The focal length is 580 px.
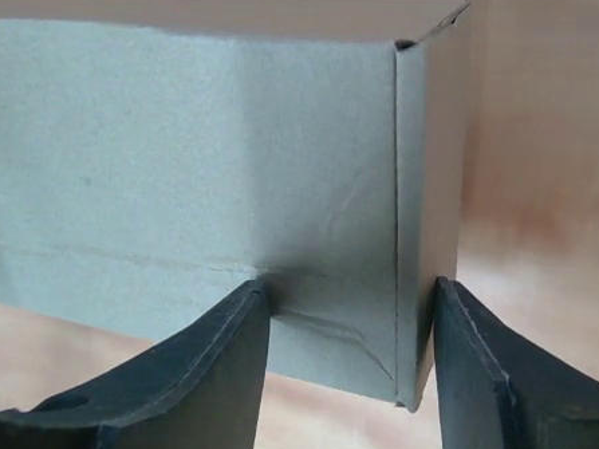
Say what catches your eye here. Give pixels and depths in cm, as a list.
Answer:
- box [131,150]: 14.4 cm

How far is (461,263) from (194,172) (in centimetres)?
10.6

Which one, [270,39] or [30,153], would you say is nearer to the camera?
[270,39]

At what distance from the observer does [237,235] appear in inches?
5.55

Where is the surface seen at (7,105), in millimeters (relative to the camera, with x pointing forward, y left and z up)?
(156, 76, 31)

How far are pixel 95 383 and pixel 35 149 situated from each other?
94 millimetres

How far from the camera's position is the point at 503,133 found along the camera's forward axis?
0.182 meters

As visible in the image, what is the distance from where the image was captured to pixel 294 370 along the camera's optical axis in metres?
0.153

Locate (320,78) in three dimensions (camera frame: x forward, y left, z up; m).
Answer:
(0.112, -0.004, 0.028)

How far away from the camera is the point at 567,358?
0.186 metres

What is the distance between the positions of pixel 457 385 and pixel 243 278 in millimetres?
64

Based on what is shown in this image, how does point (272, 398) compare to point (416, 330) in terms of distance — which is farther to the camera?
point (272, 398)

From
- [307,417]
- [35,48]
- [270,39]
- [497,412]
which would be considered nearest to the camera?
[497,412]

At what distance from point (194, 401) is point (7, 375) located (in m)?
0.367

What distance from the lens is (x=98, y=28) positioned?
0.132m

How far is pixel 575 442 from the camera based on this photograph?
0.049 meters

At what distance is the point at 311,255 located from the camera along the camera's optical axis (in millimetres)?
133

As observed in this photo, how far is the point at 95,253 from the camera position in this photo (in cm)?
16.9
